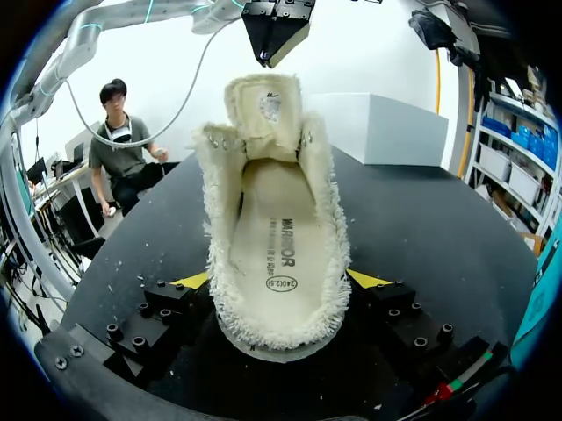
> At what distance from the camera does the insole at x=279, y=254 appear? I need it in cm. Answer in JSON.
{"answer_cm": 12.0}
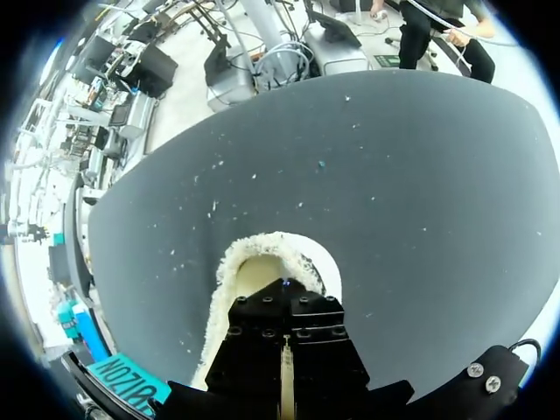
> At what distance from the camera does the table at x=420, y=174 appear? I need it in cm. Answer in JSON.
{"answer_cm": 11.7}
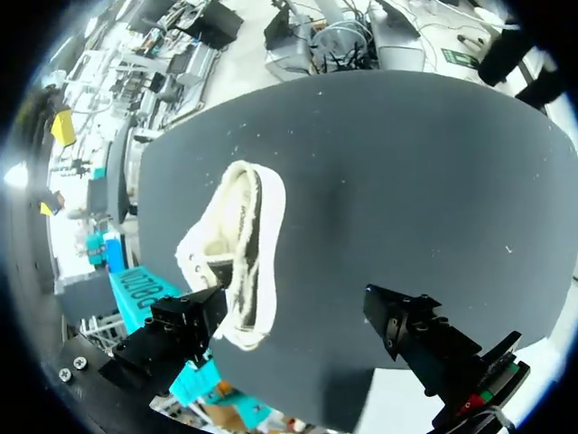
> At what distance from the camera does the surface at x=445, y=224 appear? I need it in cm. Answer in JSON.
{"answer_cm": 15.4}
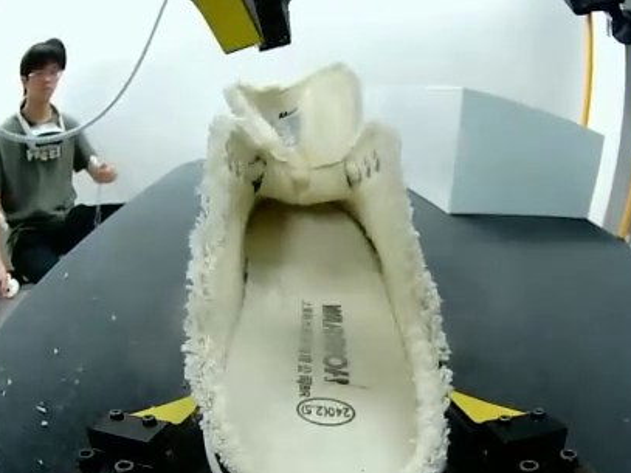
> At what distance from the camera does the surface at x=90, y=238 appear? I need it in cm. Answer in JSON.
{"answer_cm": 29.2}
